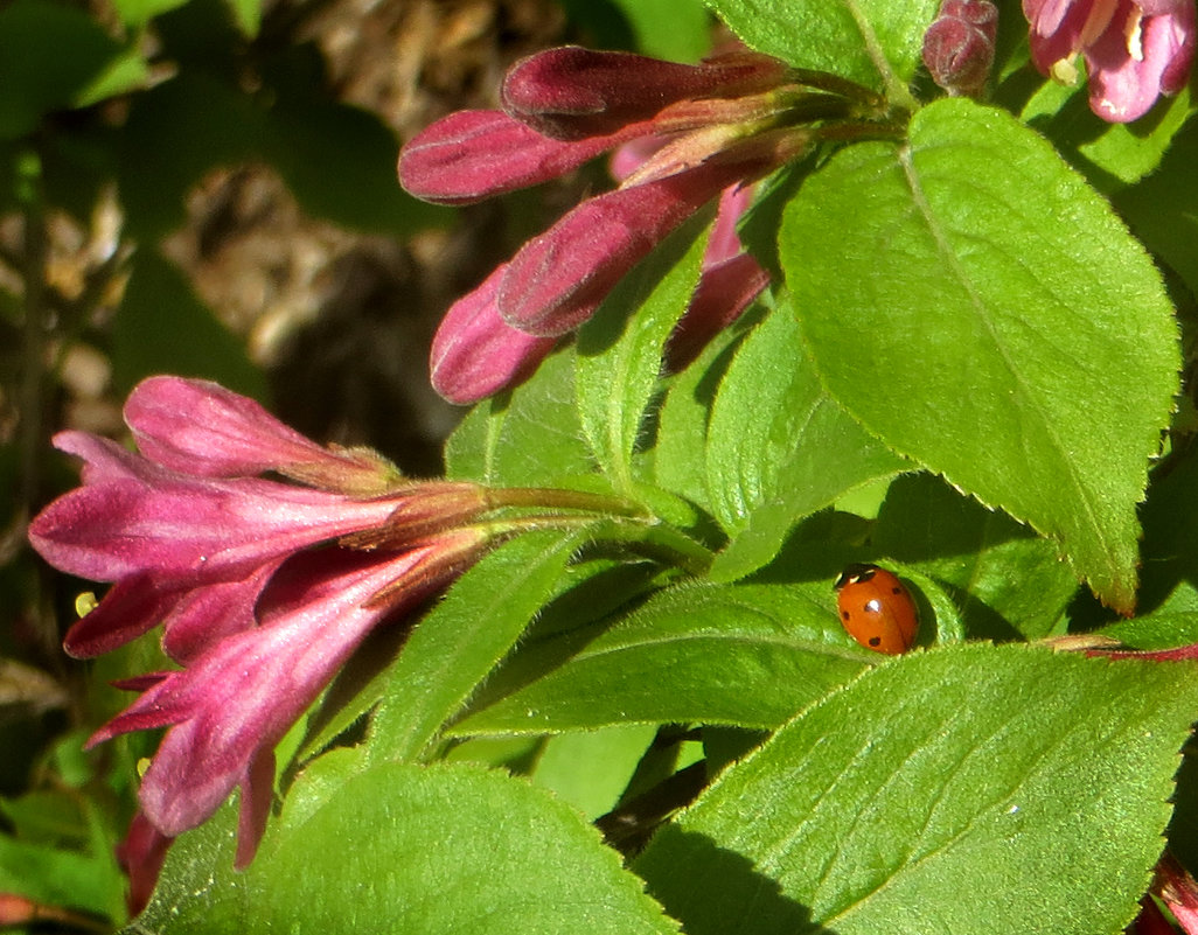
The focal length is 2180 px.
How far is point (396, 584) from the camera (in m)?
0.159
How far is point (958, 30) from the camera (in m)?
0.153
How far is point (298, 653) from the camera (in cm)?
15.7
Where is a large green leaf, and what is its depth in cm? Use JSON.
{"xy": [409, 866], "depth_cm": 13.9}
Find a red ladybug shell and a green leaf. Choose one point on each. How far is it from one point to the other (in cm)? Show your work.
Red ladybug shell: pixel (876, 609), depth ≈ 15.3 cm
Green leaf: pixel (993, 326), depth ≈ 14.3 cm
Gap across the image ≈ 2.0 cm
Depth gap = 15.3 - 14.3 = 1.0 cm
Straight-line distance = √(gap across the image² + depth gap²) = √(2.0² + 1.0²) = 2.2 cm
